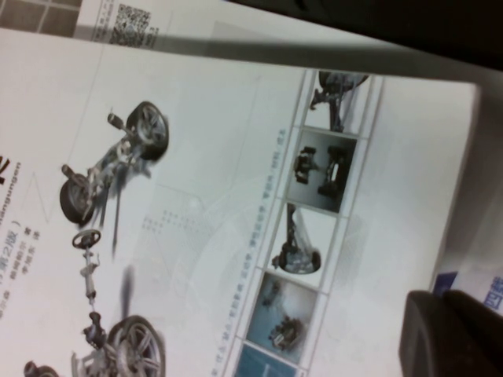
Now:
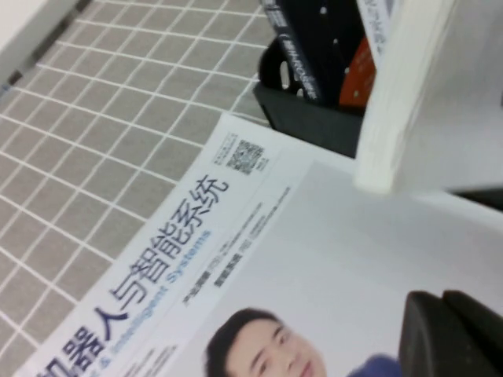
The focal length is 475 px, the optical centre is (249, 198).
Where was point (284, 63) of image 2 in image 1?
out of view
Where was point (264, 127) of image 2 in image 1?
out of view
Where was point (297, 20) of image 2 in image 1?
out of view
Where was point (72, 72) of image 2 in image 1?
out of view
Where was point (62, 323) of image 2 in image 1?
out of view
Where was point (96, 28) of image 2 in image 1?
out of view
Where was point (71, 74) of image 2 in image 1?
out of view
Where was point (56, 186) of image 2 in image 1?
out of view
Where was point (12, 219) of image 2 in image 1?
out of view
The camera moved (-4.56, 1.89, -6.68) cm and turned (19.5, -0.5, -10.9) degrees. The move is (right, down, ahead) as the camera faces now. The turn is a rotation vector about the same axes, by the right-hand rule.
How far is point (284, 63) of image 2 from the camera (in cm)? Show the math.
Same point in image 1: out of view, so can't triangulate
Depth by eye ~ 30.2 cm
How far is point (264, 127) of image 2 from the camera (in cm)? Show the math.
Same point in image 1: out of view, so can't triangulate
Depth by eye ~ 32.6 cm
